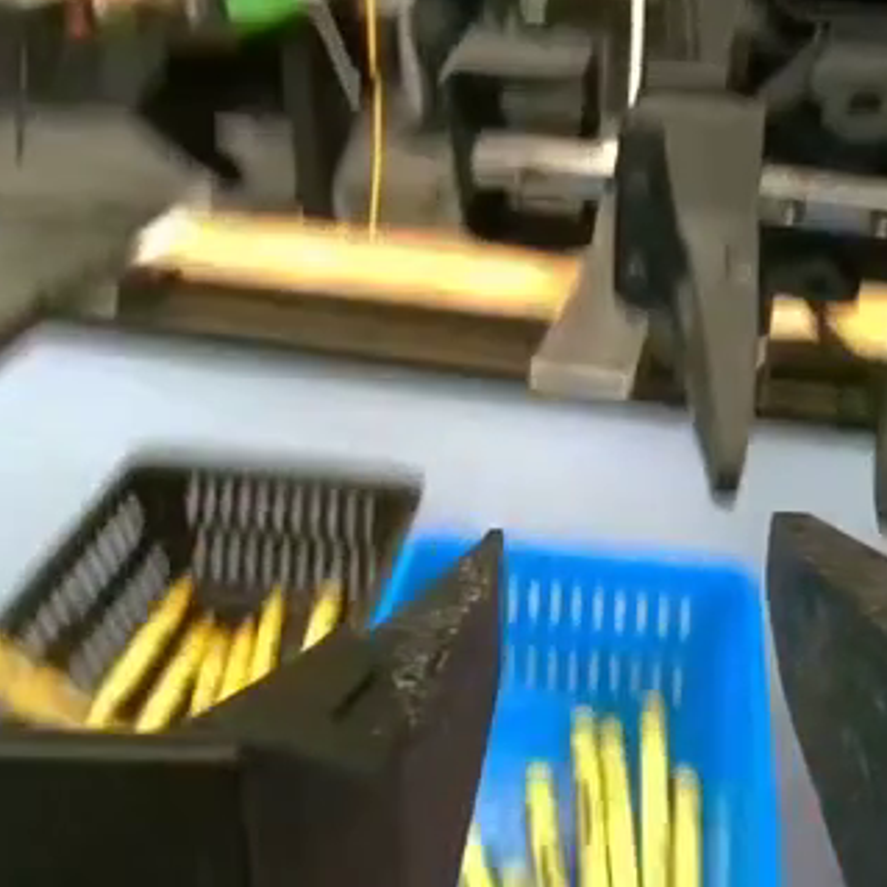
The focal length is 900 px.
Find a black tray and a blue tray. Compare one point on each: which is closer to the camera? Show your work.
Black tray: at (251, 526), depth: about 33.7 cm
Blue tray: at (671, 640), depth: about 29.2 cm
Comparison: 29.2 < 33.7
Closer to the camera: blue tray
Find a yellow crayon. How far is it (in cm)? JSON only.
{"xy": [132, 665], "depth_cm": 30.6}
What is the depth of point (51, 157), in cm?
315.8
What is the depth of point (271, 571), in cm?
34.1
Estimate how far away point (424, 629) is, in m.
0.074
